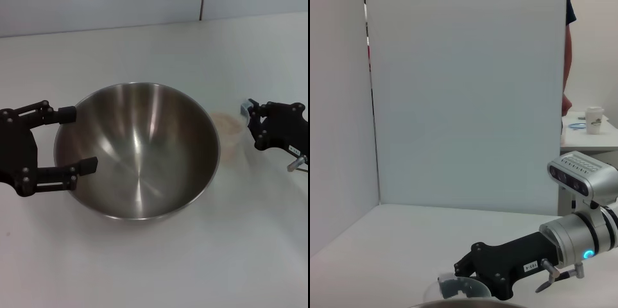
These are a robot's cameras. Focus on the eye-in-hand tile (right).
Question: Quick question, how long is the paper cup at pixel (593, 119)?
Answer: 0.4 ft.

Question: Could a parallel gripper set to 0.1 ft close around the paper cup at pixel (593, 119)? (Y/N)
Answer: N.

